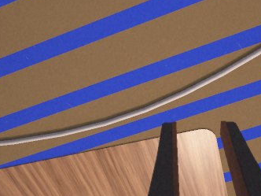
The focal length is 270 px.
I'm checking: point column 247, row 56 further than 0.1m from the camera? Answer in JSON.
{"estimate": true}
